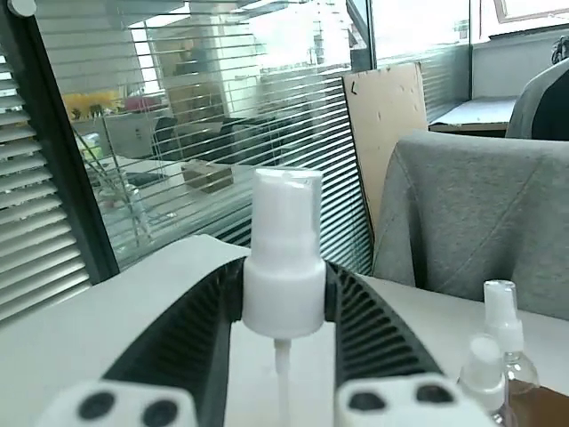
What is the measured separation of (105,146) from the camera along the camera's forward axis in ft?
2.476

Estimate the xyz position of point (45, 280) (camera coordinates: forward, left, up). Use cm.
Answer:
(66.2, 40.7, -11.0)

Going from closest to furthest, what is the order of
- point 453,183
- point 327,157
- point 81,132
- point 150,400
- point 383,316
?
point 150,400, point 383,316, point 453,183, point 81,132, point 327,157

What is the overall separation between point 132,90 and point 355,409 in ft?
2.715

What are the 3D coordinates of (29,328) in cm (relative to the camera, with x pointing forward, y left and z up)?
(58.6, 38.4, -16.8)

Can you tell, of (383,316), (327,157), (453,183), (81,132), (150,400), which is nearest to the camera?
(150,400)

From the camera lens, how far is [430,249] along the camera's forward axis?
21.51 inches

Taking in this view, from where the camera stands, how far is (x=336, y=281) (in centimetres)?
11.9

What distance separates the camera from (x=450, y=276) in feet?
1.777

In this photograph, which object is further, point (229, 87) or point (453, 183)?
point (229, 87)

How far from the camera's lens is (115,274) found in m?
0.732

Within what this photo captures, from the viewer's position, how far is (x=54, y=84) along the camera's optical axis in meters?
0.643

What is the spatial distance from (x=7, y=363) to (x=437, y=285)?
1.910 ft

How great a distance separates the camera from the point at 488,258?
49.2 cm

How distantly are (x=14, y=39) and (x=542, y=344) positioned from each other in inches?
32.00

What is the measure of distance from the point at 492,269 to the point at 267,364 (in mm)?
296

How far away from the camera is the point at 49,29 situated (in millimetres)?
660

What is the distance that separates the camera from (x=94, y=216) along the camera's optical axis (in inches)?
28.07

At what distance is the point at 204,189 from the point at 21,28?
0.453 metres

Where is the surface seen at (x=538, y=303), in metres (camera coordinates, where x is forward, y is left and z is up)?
(0.472, -0.288, -0.105)

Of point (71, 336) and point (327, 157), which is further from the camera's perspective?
point (327, 157)

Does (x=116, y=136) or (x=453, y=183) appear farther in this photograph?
(x=116, y=136)

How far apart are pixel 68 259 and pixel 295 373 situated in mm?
475
